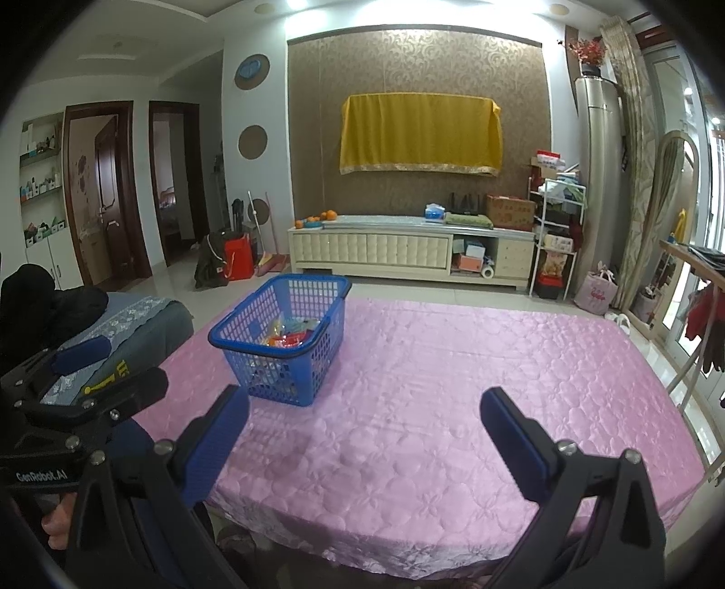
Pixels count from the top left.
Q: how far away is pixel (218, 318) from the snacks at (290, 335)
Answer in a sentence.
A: They're about 28.7cm apart.
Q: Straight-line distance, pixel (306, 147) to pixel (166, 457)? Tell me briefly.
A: Close to 222.2cm.
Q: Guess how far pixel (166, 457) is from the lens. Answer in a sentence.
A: Pixel (166, 457) sits about 6.0cm away.
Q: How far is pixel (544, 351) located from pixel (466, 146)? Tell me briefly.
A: Roughly 162.2cm in a straight line.
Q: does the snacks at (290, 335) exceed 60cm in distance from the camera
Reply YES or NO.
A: NO
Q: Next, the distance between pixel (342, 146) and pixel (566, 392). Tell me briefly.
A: 190.7cm or so.
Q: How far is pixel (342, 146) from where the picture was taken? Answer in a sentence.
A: It's about 170.6cm away.
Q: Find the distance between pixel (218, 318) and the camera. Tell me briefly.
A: Around 64.9cm.
